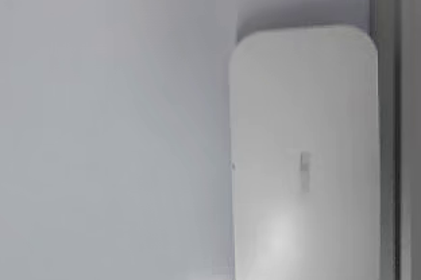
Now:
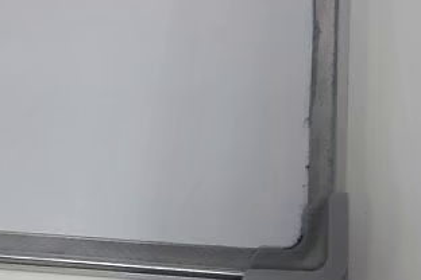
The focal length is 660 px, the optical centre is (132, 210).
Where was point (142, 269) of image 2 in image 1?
out of view
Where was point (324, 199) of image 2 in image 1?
out of view
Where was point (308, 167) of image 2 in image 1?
out of view
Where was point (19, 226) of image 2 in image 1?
out of view
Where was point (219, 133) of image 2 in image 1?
out of view
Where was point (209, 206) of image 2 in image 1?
out of view
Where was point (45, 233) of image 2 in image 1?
out of view
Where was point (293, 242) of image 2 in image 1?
out of view
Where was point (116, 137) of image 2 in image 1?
out of view
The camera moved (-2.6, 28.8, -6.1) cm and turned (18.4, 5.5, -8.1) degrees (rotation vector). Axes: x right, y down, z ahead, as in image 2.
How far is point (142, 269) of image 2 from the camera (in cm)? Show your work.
Match in image 1: out of view, so can't triangulate
Depth by eye ~ 30.5 cm
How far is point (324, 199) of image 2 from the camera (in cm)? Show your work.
Match in image 1: out of view, so can't triangulate
Depth by eye ~ 30.0 cm
